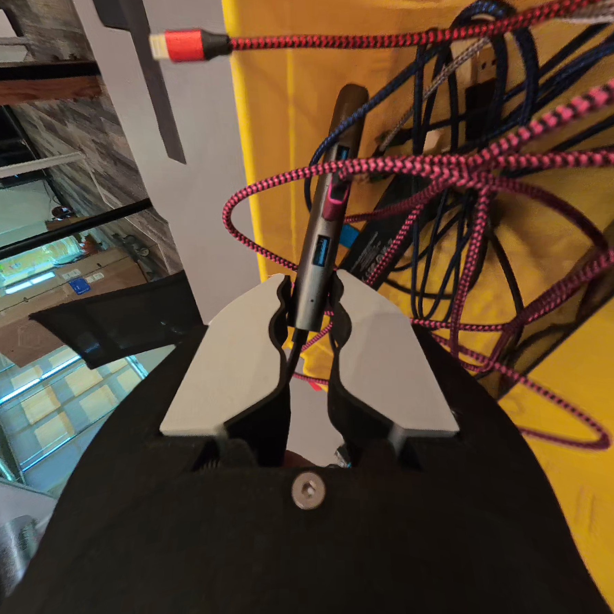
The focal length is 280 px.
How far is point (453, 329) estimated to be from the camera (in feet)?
0.378

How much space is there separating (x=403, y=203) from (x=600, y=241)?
0.072 metres

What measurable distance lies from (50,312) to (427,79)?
97.9 centimetres

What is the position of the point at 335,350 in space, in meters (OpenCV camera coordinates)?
(0.023, 0.033, 0.214)

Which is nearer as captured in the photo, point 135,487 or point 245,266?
point 135,487

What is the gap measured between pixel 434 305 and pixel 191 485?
179 mm

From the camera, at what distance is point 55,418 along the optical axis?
187.75 inches

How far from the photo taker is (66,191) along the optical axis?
16.364 feet

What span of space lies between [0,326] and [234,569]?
12.609ft

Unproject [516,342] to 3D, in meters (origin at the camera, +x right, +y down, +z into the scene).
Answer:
(0.126, 0.021, 0.164)

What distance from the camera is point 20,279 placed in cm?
456.0

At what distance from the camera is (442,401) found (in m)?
0.068

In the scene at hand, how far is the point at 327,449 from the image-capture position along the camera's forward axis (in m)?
0.650

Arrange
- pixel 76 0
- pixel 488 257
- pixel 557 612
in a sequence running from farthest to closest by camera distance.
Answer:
pixel 76 0
pixel 488 257
pixel 557 612

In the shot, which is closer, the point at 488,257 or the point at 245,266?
the point at 488,257

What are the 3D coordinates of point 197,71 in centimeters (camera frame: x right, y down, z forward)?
(-10.5, -22.8, 26.0)

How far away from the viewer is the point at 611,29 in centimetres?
9.2

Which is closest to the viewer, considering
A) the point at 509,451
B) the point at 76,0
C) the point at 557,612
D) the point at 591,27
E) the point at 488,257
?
the point at 557,612

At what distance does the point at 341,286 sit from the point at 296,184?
0.250 ft

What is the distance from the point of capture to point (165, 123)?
350mm

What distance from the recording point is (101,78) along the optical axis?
6.095ft

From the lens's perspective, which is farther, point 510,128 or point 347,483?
point 510,128

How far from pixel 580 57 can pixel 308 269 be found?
0.357 feet
